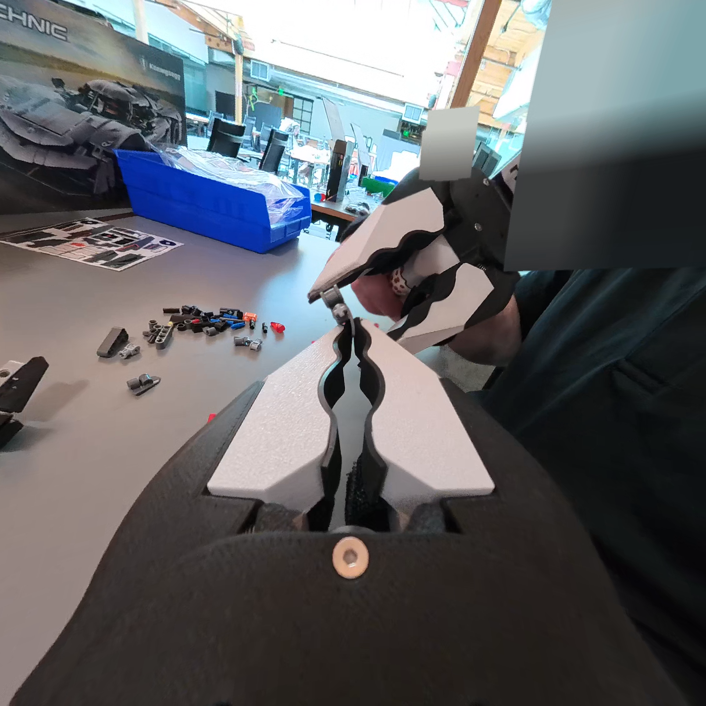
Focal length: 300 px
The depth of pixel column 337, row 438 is 82 mm.
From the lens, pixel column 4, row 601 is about 127 mm away.
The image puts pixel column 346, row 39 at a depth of 4628 mm.
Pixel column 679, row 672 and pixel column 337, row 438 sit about 223 mm from each other.
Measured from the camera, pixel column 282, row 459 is 70 mm away.
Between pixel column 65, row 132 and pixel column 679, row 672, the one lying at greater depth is pixel column 65, row 132.
